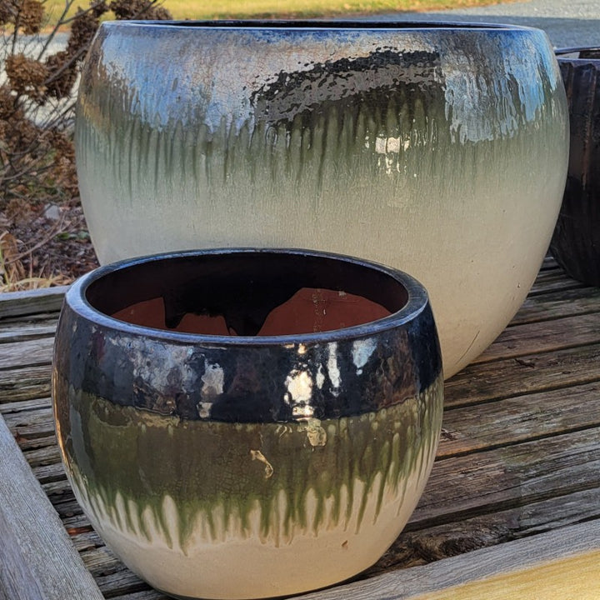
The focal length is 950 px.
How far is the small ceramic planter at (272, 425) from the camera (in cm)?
78.6
